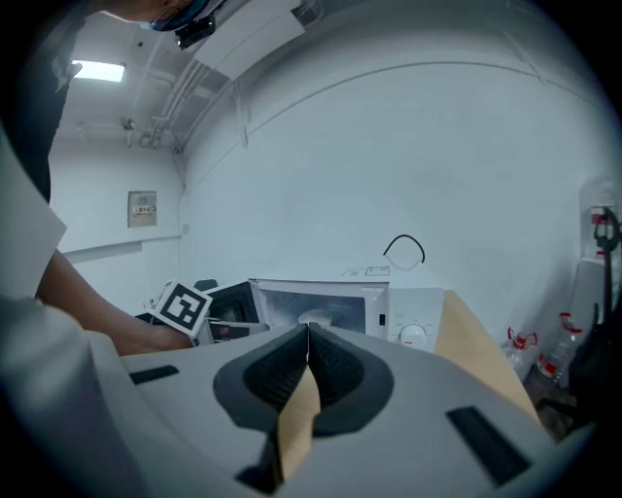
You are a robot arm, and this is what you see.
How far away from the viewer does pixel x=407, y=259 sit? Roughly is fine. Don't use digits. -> sixty-four centimetres
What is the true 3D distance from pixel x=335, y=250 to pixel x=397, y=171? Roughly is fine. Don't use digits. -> fifty-two centimetres
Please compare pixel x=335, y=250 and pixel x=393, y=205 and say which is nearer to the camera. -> pixel x=393, y=205
